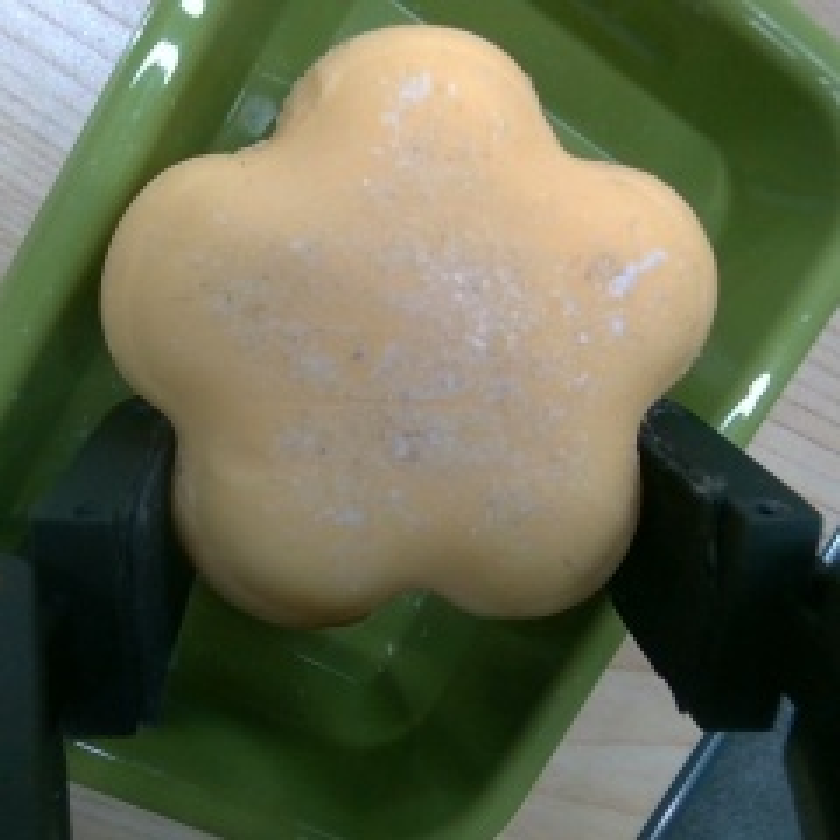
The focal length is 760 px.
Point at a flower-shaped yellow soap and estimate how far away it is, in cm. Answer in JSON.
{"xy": [407, 292], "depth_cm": 7.0}
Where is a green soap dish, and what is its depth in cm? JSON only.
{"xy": [379, 726], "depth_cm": 12.6}
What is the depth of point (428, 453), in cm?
7.4
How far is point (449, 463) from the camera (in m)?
0.074
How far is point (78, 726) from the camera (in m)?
0.073
